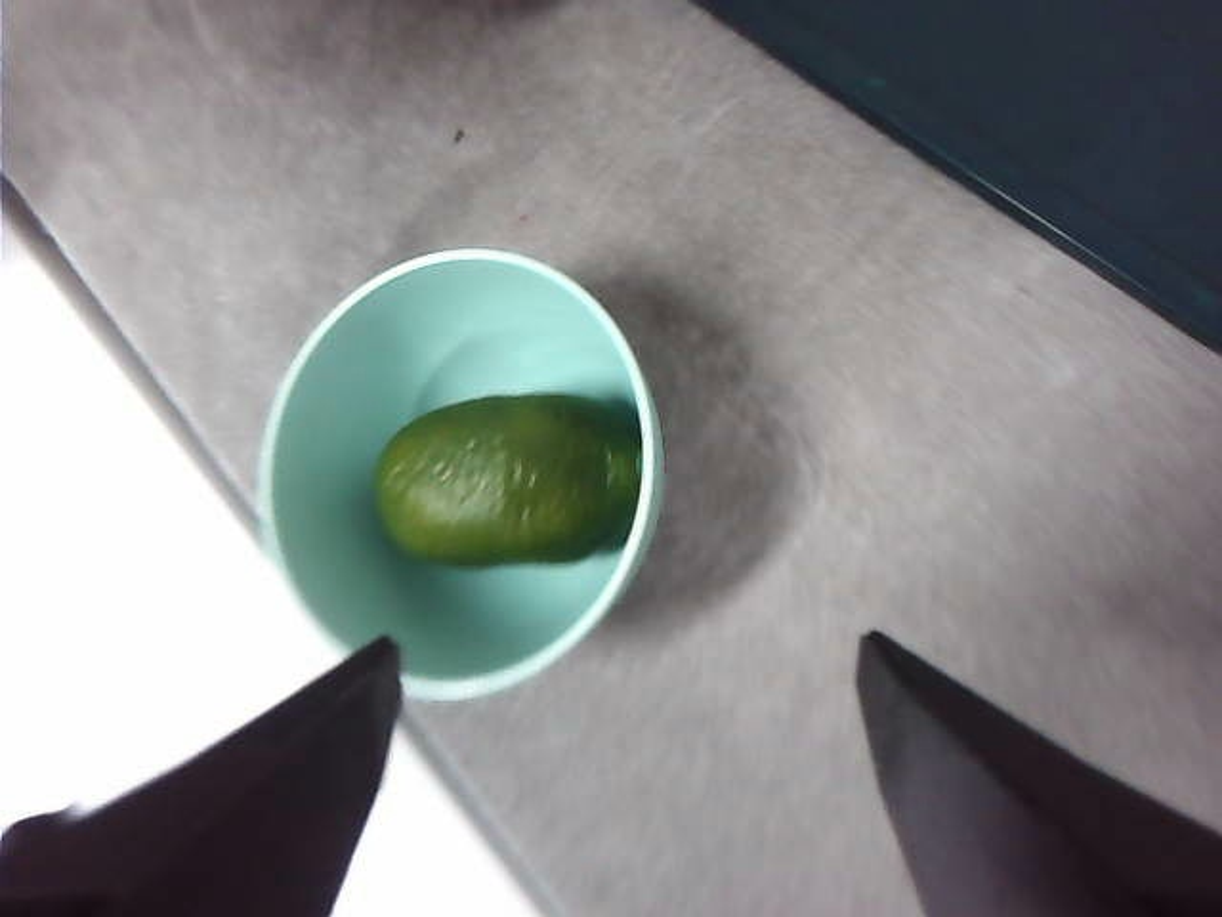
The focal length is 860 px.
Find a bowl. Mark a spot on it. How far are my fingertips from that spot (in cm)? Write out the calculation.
Where the fingertips would meet: pixel (633, 662), depth ~ 12.3 cm
Bowl: pixel (472, 323), depth ~ 26.8 cm
Ahead = object depth - fingertip depth = 26.8 - 12.3 = 14.5 cm
Right of the fingertips ~ -4.9 cm
Down from the fingertips ~ -7.1 cm
Straight-line distance = sqrt(ahead**2 + right**2 + down**2) = sqrt(14.5**2 + (-4.9)**2 + (-7.1)**2) = 16.9 cm
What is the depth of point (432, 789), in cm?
28.4
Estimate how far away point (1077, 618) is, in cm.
22.6
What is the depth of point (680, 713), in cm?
25.9
